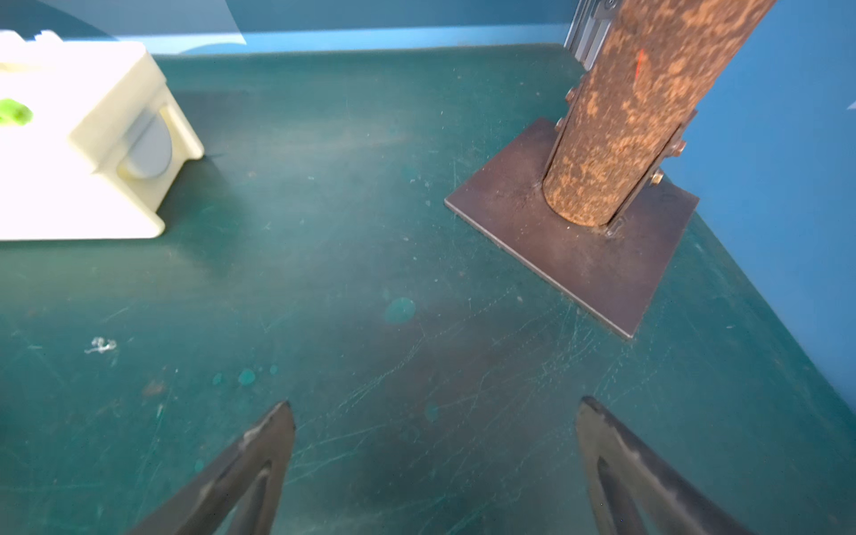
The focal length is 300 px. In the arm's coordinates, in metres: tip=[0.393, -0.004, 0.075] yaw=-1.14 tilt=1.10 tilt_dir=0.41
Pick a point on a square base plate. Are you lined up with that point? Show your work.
Square base plate: at (607, 272)
Going straight down, the gripper lands at: (421, 453)
Offset right in the picture ≈ 0.127 m
Offset up in the picture ≈ 0.102 m
Picture right, in the arm's axes = (cos(yaw), sin(yaw)) = (cos(-1.14), sin(-1.14)) = (0.418, -0.909)
Picture up, in the arm's axes = (-sin(yaw), cos(yaw)) = (0.909, 0.418)
Move = offset right × picture right + offset up × picture up = 0.127 × (0.418, -0.909) + 0.102 × (0.909, 0.418) = (0.146, -0.073) m
Target = tip + move = (0.393, -0.004) + (0.146, -0.073) = (0.539, -0.077) m
Distance to move = √(0.146² + (-0.073)²) = 0.163 m
Lined up (within 0.02 m)? 0.163 ≥ 0.02, so no
